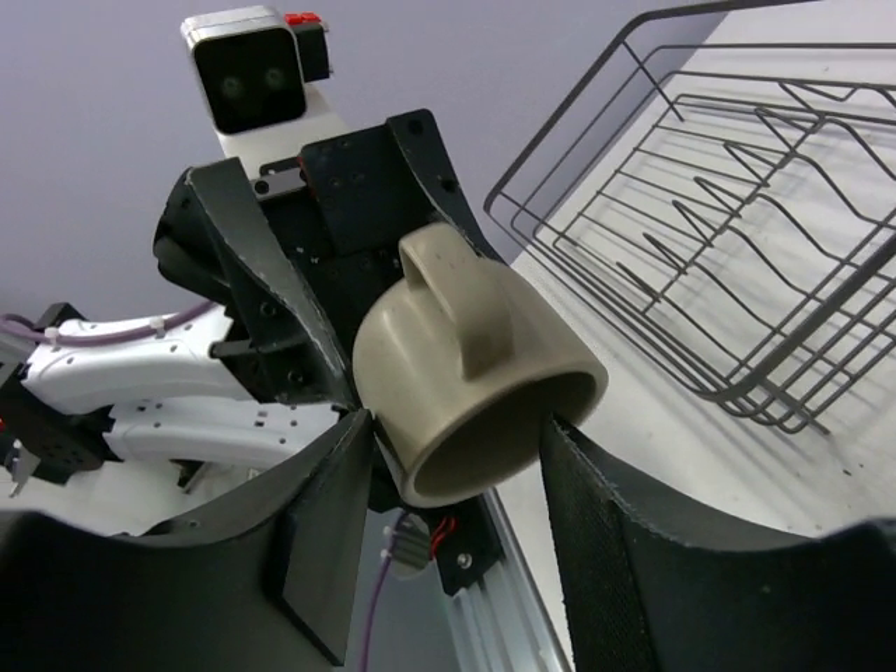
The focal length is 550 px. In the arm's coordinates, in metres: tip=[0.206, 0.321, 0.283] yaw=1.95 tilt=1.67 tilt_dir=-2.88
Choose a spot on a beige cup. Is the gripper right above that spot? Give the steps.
Beige cup: at (465, 357)
Where the gripper would land: (453, 410)
Offset right in the image ≈ 0.017 m
Offset up in the image ≈ 0.000 m
Image right, in the arm's axes = (cos(yaw), sin(yaw)) = (cos(1.95), sin(1.95)) = (-0.370, 0.929)
Image up, in the arm's axes = (-sin(yaw), cos(yaw)) = (-0.929, -0.370)
Move = offset right × image right + offset up × image up = 0.017 × (-0.370, 0.929) + 0.000 × (-0.929, -0.370) = (-0.006, 0.016) m
Goal = tip + move = (0.206, 0.321) + (-0.006, 0.016) = (0.200, 0.337) m
Distance to move = √((-0.006)² + 0.016²) = 0.017 m
Lined up (within 0.02 m)? 0.017 < 0.02, so yes
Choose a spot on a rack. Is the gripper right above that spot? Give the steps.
Rack: at (723, 227)
Where the gripper would land: (453, 410)
Offset right in the image ≈ 0.065 m
Offset up in the image ≈ 0.321 m
Image right, in the arm's axes = (cos(yaw), sin(yaw)) = (cos(1.95), sin(1.95)) = (-0.370, 0.929)
Image up, in the arm's axes = (-sin(yaw), cos(yaw)) = (-0.929, -0.370)
Move = offset right × image right + offset up × image up = 0.065 × (-0.370, 0.929) + 0.321 × (-0.929, -0.370) = (-0.322, -0.058) m
Goal = tip + move = (0.206, 0.321) + (-0.322, -0.058) = (-0.116, 0.263) m
Distance to move = √((-0.322)² + (-0.058)²) = 0.327 m
Lined up (within 0.02 m)? 0.327 ≥ 0.02, so no
